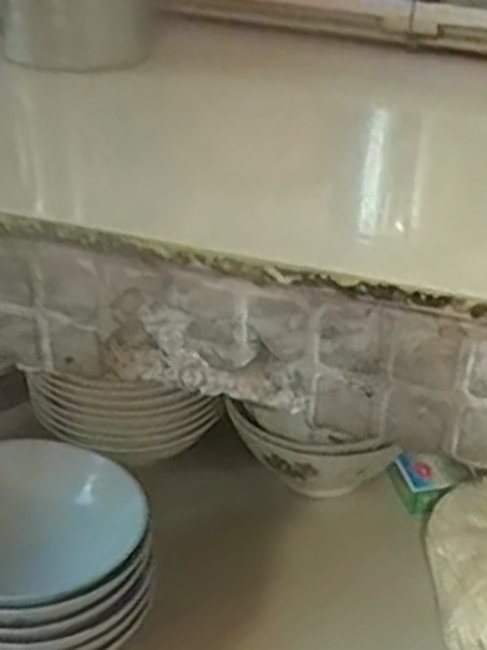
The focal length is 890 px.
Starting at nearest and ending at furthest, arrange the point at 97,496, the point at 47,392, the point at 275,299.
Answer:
1. the point at 275,299
2. the point at 97,496
3. the point at 47,392

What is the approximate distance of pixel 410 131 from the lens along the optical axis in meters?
0.591

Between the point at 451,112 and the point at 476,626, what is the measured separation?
0.346 meters

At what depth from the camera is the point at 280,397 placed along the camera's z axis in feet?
1.132

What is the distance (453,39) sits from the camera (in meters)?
0.525

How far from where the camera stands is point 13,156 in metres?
0.553

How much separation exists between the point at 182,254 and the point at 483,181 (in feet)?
1.152

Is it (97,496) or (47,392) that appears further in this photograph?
(47,392)

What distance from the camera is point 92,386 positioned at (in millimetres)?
707

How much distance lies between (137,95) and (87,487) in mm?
249

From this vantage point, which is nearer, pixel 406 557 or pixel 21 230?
pixel 21 230

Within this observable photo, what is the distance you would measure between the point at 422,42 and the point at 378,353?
0.283 meters

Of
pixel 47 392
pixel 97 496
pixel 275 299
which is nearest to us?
pixel 275 299

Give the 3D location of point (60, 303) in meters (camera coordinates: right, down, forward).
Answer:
(-0.069, -0.007, 0.349)

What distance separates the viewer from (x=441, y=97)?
0.569 meters

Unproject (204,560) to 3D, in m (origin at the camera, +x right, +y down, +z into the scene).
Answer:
(-0.035, 0.212, 0.787)

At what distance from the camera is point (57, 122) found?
52.6 cm

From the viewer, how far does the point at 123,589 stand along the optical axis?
554 millimetres

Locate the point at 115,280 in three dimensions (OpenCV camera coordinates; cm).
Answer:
(-4.6, -1.5, 33.6)

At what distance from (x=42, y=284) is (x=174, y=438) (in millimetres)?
447

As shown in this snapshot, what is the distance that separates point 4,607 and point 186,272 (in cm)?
29.2

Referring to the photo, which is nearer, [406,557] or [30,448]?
[30,448]

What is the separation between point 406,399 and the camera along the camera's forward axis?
317 millimetres
